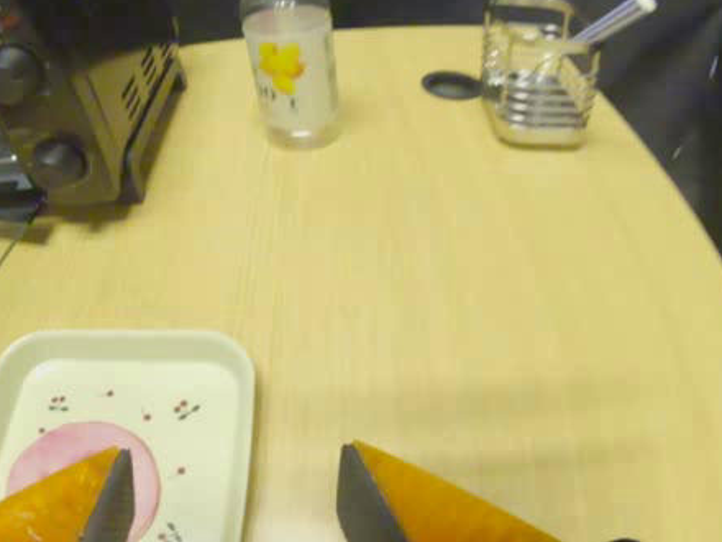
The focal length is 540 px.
Prompt: Which is further off, the white square plate at pixel (194, 442) or the spot at (77, 472)?
Response: The white square plate at pixel (194, 442)

Prompt: Which is further off, the metal holder at pixel (542, 71) or the spot at (575, 301)?
Response: The metal holder at pixel (542, 71)

Prompt: Which is further off, the spot at (287, 462) or the small bottle at pixel (289, 33)?
Response: The small bottle at pixel (289, 33)

Prompt: Which is further off, the spot at (635, 184) or the spot at (568, 462)?
Response: The spot at (635, 184)

Prompt: Give me the range from the camera to the spot at (599, 322). Round it. Don't use digits.
Response: Twenty-seven centimetres

Prompt: How far from the camera would you say the spot at (186, 250) is? Round it. Don't use digits.
Response: Thirty centimetres

Prompt: distance from the small bottle at pixel (289, 33) to the white square plate at pixel (194, 442)? Round it. Don't use digits.
Response: Twenty-seven centimetres

